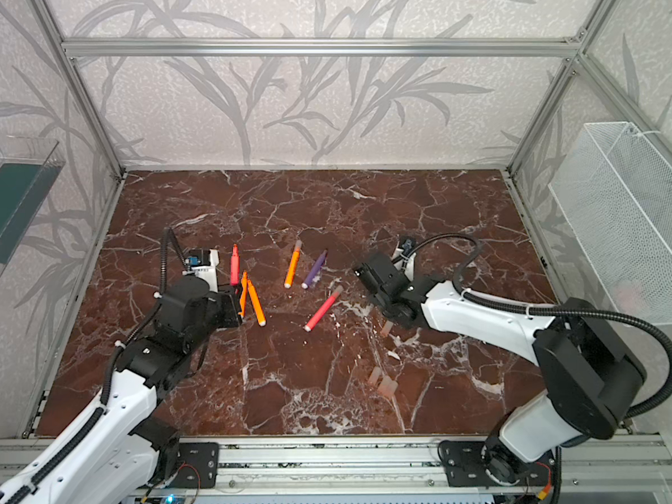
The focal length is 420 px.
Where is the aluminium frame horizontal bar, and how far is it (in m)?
(71, 46), 0.955 m
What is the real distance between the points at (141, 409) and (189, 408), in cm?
31.0
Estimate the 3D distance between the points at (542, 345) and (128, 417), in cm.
49.6
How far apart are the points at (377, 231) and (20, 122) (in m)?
0.851
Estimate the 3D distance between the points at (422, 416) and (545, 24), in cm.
89.5
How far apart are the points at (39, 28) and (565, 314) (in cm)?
109.8
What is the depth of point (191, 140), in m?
1.203
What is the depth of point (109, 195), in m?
1.239
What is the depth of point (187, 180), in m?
1.220
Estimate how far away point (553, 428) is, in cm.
54.5
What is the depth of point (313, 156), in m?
1.258
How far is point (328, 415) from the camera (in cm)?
81.0
